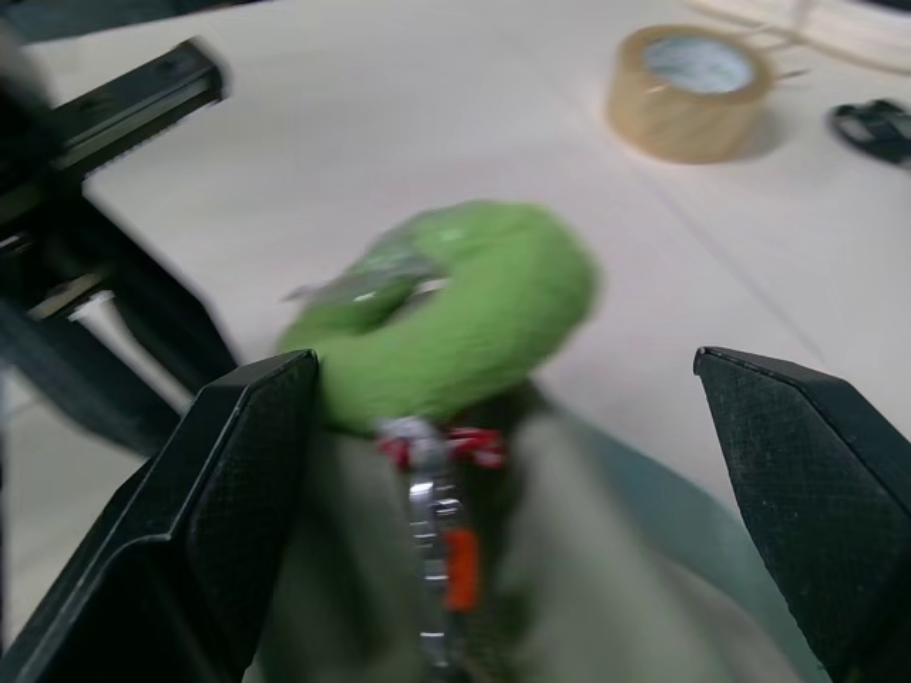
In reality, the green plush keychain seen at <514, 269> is 53 mm wide.
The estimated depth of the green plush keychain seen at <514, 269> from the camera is 98 mm.
